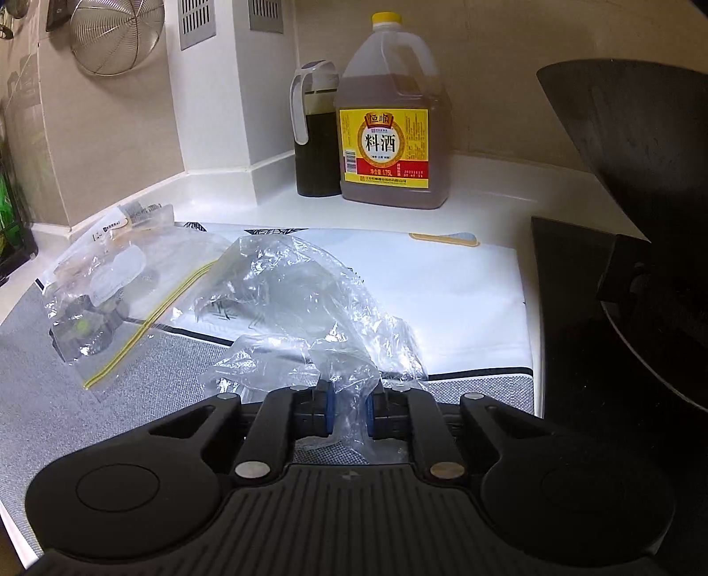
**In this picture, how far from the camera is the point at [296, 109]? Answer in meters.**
0.37 meters.

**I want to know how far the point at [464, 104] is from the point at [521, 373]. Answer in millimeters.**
399 millimeters.

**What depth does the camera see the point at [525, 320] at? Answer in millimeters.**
174 millimeters.

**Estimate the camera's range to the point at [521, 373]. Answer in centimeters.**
14 centimeters.

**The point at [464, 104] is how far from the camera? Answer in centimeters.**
39 centimeters.

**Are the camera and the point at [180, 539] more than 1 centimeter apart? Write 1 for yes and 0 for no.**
1

